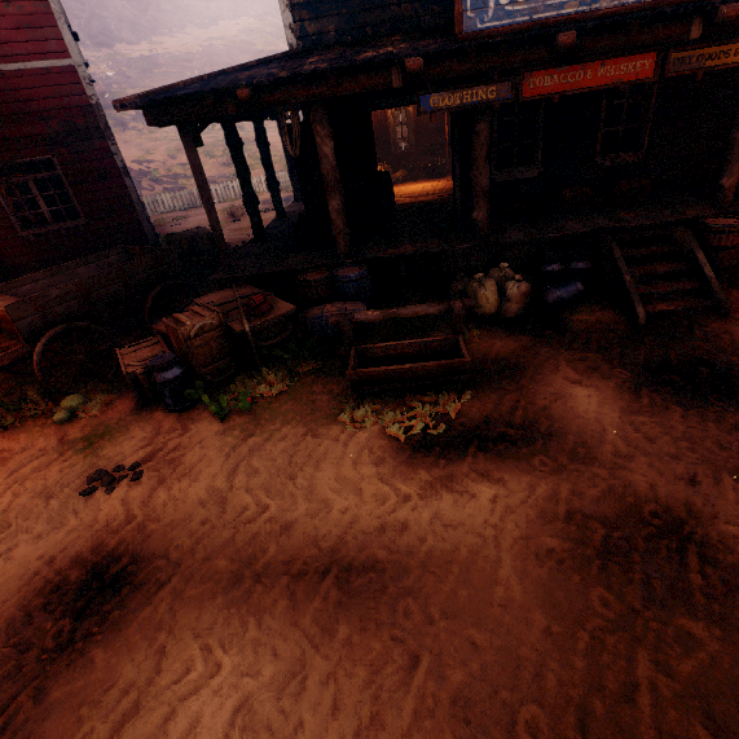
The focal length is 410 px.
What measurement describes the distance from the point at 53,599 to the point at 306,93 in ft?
22.0

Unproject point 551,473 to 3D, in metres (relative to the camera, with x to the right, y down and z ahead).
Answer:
(1.77, 1.01, 3.96)

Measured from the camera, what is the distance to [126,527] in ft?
13.8

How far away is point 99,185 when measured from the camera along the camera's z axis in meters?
10.5

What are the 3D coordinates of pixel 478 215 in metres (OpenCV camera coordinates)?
(1.87, -2.62, 7.06)

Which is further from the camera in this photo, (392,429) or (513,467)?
(392,429)

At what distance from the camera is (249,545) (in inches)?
149

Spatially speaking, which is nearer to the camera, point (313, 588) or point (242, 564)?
point (313, 588)

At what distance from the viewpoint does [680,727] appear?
2.26 m

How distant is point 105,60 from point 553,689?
190 feet

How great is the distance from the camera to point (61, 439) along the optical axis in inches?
226

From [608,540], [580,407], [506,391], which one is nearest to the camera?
[608,540]

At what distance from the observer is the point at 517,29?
560 cm

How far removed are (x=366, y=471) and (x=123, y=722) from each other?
256cm

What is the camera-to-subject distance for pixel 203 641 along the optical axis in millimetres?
3113

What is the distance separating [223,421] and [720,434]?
5634 mm

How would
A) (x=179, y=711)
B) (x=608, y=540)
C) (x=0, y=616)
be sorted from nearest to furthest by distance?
(x=179, y=711)
(x=608, y=540)
(x=0, y=616)

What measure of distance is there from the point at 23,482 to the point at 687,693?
663 centimetres

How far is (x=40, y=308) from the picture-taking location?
19.8 feet

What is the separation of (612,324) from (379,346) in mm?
3617

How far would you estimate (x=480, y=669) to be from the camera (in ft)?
8.75

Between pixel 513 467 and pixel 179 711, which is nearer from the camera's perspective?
pixel 179 711

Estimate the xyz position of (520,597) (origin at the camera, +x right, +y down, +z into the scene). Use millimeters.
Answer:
(1121, 1684, 3007)
